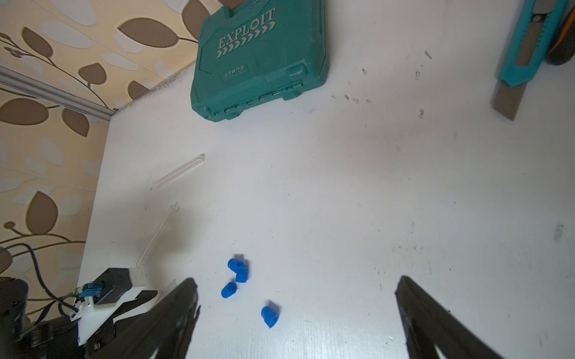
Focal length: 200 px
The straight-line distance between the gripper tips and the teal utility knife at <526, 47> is 28 centimeters.
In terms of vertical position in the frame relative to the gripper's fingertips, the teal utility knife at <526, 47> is further up.
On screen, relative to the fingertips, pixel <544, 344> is lower.
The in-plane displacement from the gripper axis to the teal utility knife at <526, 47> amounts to 21 centimeters to the right and 10 centimeters up.
